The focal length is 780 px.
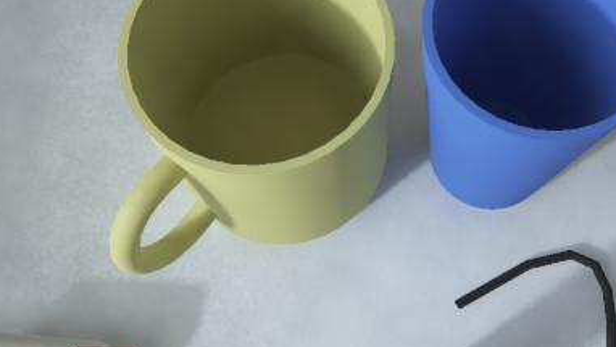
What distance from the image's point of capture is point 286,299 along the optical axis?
324 millimetres

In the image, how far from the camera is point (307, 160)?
9.48 inches

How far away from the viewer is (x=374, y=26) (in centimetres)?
27.4

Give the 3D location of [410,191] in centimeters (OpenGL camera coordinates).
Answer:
(4.4, -0.8, -33.4)

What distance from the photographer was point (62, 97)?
1.176ft

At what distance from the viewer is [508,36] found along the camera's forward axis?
294mm

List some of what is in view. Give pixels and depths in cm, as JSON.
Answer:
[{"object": "cup", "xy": [532, 57], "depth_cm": 30.1}, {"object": "mug", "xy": [255, 91], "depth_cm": 34.9}]

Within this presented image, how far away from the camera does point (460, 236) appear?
12.85 inches

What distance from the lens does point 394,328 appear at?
12.48 inches

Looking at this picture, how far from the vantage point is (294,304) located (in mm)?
323

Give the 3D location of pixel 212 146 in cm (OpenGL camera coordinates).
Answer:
(-4.1, 1.2, -34.2)
